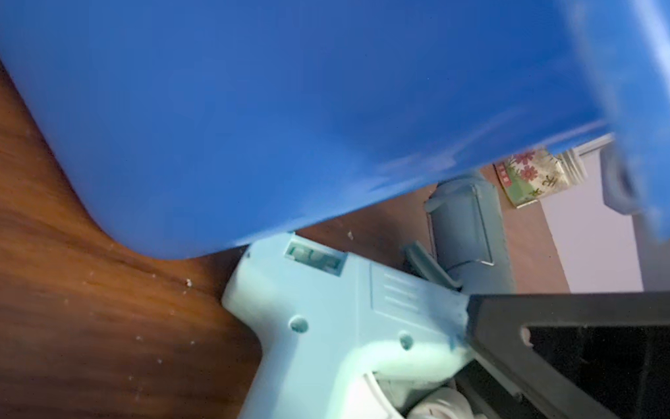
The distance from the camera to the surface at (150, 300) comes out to 12.7 centimeters.
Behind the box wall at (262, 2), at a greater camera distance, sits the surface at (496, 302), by 8.4 centimeters.
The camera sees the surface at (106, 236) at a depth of 12.2 centimeters.
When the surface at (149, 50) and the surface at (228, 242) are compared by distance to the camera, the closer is the surface at (149, 50).
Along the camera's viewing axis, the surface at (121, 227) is 11.6 centimeters out.
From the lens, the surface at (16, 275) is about 9.8 centimeters away.
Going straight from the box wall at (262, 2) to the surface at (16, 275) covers 8.5 centimeters.
